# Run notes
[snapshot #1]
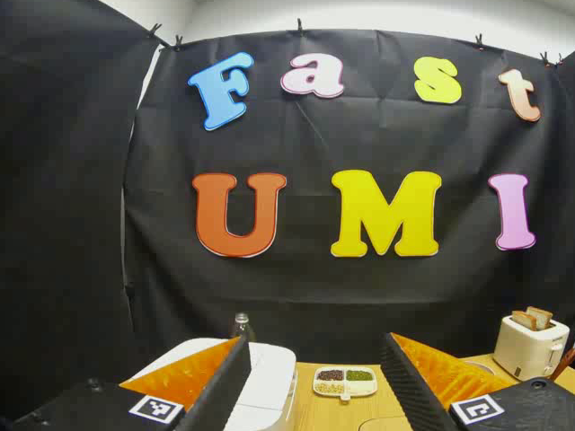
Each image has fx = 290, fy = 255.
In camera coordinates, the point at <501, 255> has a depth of 72.3cm.
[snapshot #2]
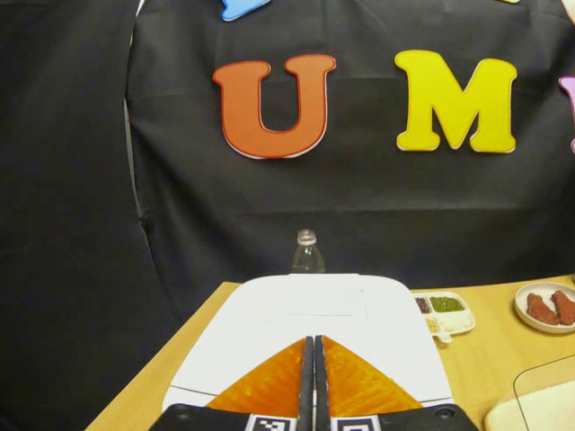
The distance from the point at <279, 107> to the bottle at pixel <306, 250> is 41.7cm.
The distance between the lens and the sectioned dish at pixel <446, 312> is 47.9cm.
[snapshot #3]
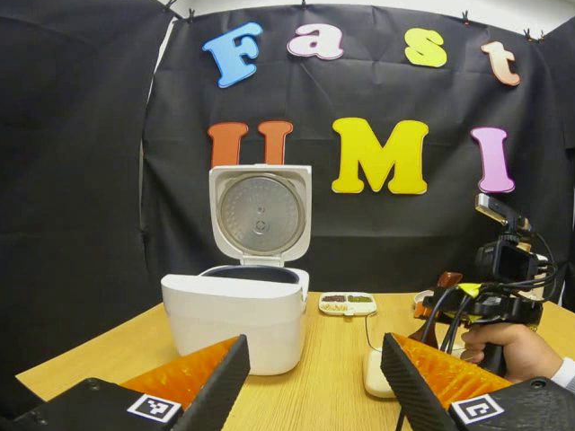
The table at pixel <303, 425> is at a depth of 27.3cm.
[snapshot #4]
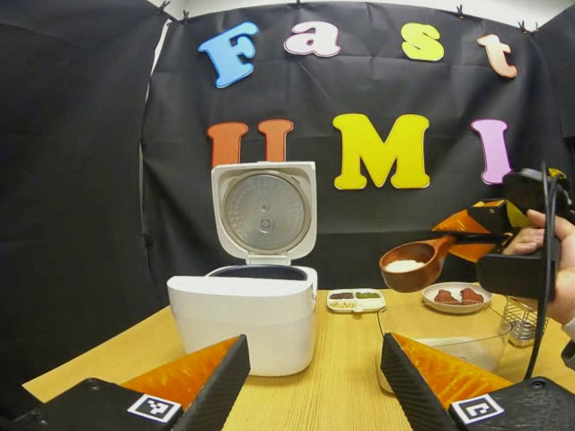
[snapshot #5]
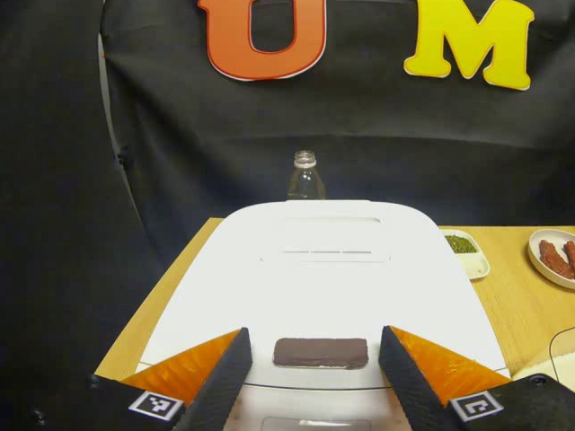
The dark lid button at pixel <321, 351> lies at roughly 15.5cm from the camera.
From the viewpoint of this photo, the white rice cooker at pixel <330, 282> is 21.7cm away.
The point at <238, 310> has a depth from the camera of 19.7cm.
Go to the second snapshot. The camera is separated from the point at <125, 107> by 67.1cm.
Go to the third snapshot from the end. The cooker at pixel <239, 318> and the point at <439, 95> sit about 104.5cm from each other.
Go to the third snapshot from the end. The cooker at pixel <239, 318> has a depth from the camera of 36.2cm.
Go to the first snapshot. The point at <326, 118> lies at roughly 86.3cm from the camera.
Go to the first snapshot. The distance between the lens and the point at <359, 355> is 80.3cm.
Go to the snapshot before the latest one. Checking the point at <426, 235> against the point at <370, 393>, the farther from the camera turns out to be the point at <426, 235>.
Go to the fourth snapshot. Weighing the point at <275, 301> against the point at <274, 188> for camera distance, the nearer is the point at <275, 301>.
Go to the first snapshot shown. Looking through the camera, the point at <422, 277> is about 78.6cm away.
